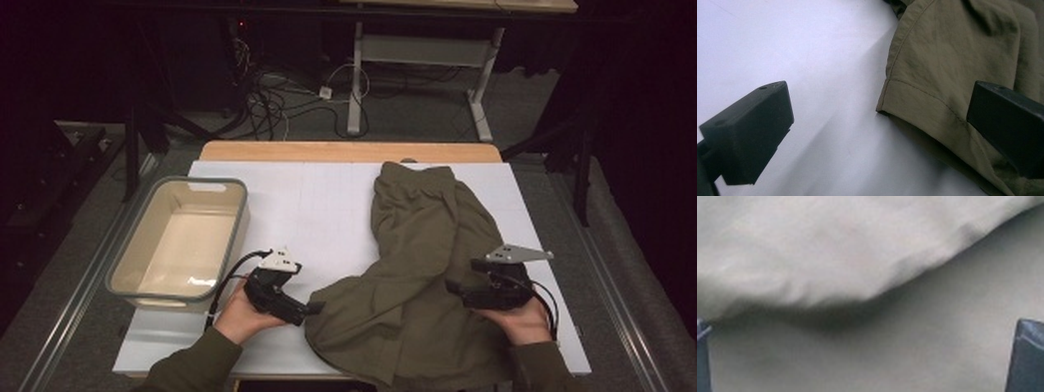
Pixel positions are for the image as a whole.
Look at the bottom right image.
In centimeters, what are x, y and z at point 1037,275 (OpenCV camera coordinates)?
(6.7, -0.7, 18.3)

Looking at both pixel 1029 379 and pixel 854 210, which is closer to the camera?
pixel 1029 379

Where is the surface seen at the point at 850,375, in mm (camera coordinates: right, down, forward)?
(-7, 30, 155)

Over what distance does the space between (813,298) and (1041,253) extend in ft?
0.342

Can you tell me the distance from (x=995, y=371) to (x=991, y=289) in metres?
0.037

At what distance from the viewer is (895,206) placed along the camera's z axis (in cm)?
15.5

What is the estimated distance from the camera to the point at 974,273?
7.20 inches

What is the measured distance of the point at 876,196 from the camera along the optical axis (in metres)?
0.156

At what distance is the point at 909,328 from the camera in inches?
6.56

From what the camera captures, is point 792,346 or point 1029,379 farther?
point 792,346

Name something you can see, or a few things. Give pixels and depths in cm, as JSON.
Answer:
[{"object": "cloth", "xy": [850, 214], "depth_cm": 15.3}]

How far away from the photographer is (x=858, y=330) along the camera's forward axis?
0.165m

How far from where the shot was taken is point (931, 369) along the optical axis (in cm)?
15.7

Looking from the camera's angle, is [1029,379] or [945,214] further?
[945,214]

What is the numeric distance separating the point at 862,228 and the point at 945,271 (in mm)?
47

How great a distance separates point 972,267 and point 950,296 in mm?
18

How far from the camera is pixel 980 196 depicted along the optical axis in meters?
0.157

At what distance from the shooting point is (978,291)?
17.8 centimetres
